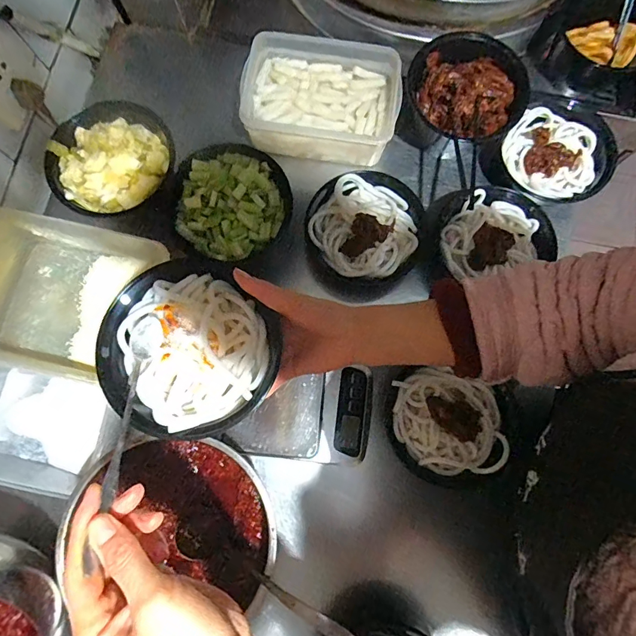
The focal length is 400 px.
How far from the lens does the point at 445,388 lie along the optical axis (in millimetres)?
525

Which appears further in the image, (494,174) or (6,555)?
(494,174)

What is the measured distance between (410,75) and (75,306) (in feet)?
1.969

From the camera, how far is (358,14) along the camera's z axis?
70.4cm

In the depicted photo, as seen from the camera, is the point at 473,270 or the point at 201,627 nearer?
the point at 201,627

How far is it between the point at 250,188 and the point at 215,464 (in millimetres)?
363

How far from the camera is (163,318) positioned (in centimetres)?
37.5

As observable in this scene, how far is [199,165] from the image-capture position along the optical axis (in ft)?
1.750

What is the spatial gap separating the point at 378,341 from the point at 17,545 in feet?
1.520

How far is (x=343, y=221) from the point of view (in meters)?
0.570

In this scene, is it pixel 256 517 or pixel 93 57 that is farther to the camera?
pixel 93 57

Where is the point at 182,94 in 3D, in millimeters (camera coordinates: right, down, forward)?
(-258, -427, 763)

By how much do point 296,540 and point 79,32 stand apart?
2.823 feet

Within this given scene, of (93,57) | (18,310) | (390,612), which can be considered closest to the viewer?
(390,612)

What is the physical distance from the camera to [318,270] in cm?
62.7

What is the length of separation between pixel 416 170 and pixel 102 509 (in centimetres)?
61.0

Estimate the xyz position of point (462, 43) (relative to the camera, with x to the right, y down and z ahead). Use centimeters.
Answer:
(21.1, -40.1, 58.5)

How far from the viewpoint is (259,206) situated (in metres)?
0.533

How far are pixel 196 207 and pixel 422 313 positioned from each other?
0.327 m

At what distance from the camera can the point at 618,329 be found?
296mm

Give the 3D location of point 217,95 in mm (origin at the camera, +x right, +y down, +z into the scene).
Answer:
(-189, -420, 754)

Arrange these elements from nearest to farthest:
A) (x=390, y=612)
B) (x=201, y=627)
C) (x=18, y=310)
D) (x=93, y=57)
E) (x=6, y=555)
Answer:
(x=201, y=627) → (x=6, y=555) → (x=390, y=612) → (x=18, y=310) → (x=93, y=57)

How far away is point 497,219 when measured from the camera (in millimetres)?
599
